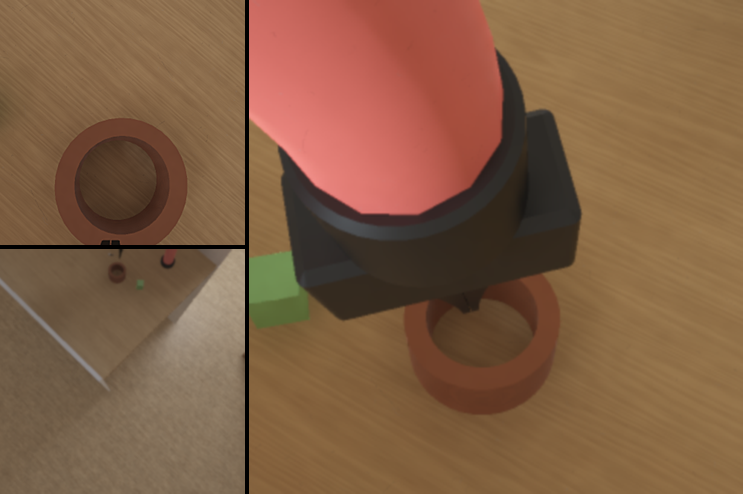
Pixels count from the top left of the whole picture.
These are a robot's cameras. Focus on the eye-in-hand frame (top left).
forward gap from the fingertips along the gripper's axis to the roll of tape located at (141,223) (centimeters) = 7.4
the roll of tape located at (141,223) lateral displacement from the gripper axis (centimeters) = 2.0 to the right
